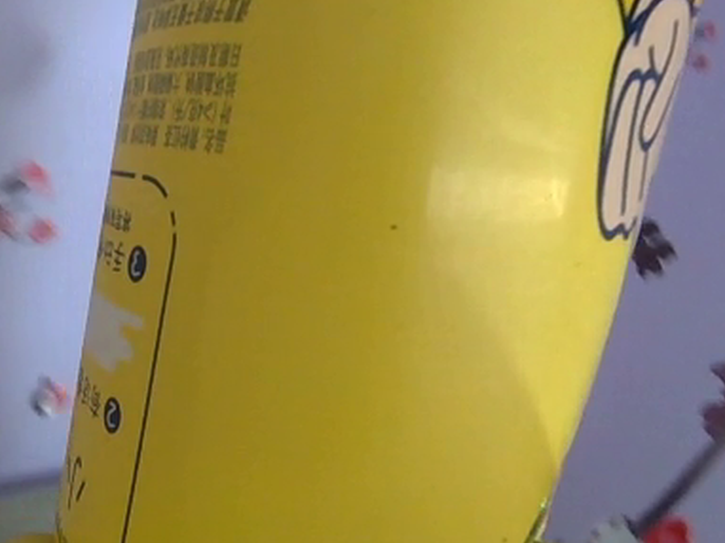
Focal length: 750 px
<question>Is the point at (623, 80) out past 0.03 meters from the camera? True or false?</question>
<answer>True.</answer>
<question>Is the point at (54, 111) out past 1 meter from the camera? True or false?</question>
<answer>False.</answer>
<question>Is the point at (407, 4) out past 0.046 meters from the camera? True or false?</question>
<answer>True.</answer>
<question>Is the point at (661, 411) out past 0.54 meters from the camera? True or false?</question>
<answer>True.</answer>
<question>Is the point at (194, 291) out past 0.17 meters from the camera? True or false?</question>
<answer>False.</answer>
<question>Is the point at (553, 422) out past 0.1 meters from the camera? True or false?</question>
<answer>False.</answer>
